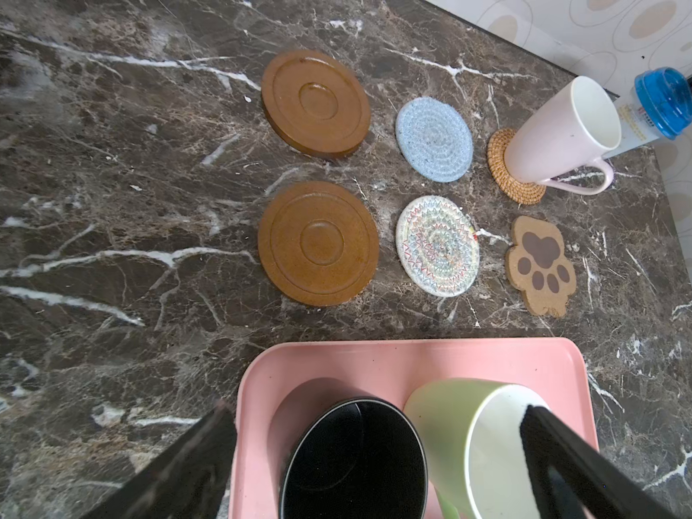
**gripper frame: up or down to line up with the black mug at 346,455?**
Down

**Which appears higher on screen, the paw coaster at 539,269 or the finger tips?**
The paw coaster at 539,269

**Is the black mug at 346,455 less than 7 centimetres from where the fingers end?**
Nope

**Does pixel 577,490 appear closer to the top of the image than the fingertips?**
Nope

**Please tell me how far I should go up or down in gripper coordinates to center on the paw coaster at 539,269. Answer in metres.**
0.090 metres down

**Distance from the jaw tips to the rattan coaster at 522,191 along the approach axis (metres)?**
0.326 metres

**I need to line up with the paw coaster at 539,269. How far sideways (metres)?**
0.205 metres to the right

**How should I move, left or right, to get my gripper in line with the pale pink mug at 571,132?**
Right

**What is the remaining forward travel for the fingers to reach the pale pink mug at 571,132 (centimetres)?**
25.9 centimetres

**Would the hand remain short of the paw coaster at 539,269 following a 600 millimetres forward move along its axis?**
Nope

